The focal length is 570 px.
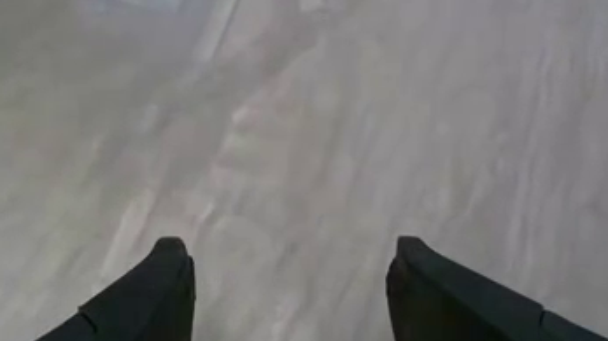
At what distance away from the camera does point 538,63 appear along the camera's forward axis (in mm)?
192

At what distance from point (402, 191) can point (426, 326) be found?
0.249ft

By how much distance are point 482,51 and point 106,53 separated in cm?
12.2

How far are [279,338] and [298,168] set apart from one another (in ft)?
0.16

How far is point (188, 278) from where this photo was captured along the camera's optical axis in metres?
0.09

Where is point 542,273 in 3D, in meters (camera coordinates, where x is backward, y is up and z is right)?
(-0.157, -0.027, 0.062)

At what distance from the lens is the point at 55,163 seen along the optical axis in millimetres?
154

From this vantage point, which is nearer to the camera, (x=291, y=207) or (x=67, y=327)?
(x=67, y=327)

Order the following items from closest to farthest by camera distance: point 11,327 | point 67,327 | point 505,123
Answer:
point 67,327 → point 11,327 → point 505,123

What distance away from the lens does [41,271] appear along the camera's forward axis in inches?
5.50

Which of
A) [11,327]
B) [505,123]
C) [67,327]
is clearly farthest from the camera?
[505,123]

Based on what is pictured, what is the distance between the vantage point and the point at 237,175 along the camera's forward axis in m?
0.16

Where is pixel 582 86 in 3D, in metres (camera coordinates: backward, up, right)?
(-0.190, 0.027, 0.087)

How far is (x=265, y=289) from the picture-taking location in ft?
0.48

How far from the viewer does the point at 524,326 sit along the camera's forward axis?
73 mm

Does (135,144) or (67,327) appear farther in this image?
(135,144)

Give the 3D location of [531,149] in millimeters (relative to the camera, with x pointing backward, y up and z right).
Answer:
(-176, 6, 66)

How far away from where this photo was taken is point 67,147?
157mm

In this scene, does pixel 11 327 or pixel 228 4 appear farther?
pixel 228 4

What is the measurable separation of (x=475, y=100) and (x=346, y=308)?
80 mm

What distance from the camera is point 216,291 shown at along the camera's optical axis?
14.3 cm

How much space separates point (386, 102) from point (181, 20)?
7.2 cm

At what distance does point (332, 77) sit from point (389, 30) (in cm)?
2.9
